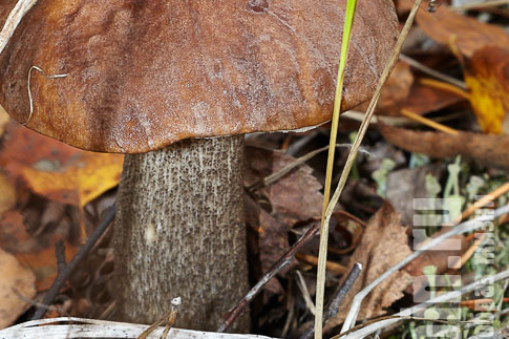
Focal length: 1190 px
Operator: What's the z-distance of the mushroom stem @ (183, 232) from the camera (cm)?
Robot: Approximately 24.4 centimetres.
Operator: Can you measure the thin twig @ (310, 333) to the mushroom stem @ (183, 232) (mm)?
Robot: ~34 millimetres
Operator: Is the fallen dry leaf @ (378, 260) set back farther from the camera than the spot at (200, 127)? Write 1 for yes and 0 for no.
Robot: 1
